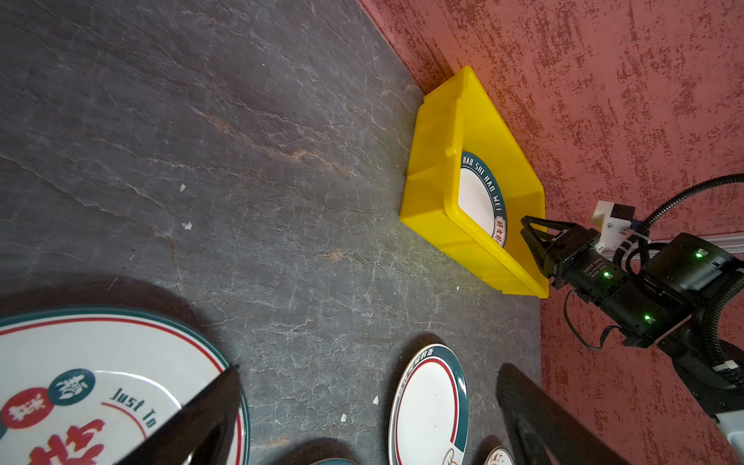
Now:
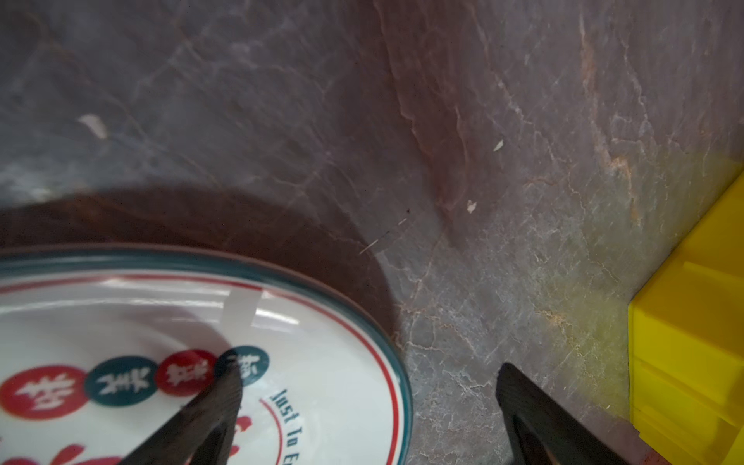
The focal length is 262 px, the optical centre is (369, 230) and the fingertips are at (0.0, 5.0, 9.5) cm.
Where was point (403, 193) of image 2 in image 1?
[120, 242]
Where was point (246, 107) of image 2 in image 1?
out of view
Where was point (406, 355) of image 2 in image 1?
[205, 334]
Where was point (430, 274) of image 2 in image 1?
[184, 276]
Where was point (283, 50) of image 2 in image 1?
out of view
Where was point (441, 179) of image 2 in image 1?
[148, 222]
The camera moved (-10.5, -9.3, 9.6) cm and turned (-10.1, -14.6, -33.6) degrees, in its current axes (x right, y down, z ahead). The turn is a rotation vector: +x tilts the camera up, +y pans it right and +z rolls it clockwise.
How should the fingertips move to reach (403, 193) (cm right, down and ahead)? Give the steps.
Match in image 1: (120, 242)
Lens distortion: small
Corrected for the turn = (120, 242) rotated by (10.1, 14.6, 33.6) degrees = (254, 94)
Disparity in x = 254 - 403 = -149 px
Pixels from centre = 254 - 369 = -115 px
Depth = (focal length * move right - pixels from centre * move ahead) / disparity = (262 * (-10.5) - (-115) * 9.6) / (-149) = (-2751 - (-1104)) / (-149) = -1647 / (-149) = 11.1 cm
Right of the camera = (x - centre x) * depth / focal length = (403 - 369) * 11.1 / 262 = 1.4 cm
Down from the camera = (y - centre y) * depth / focal length = (193 - 230) * 11.1 / 262 = -1.6 cm
From the fingertips = (right, down, depth) - fingertips = (1.4, -1.6, 11.1) - (0.0, 5.0, 9.5) = (1.4, -6.6, 1.6) cm
Between the fingers? no
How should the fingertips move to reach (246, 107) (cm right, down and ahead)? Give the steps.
Match in image 1: out of view, so can't triangulate
Depth by eye ~ 7.8 cm
Right of the camera ~ -3.7 cm
Down from the camera ~ -3.4 cm
From the fingertips = (right, down, depth) - fingertips = (-3.7, -3.4, 7.8) - (0.0, 5.0, 9.5) = (-3.7, -8.4, -1.7) cm
Between the fingers? no
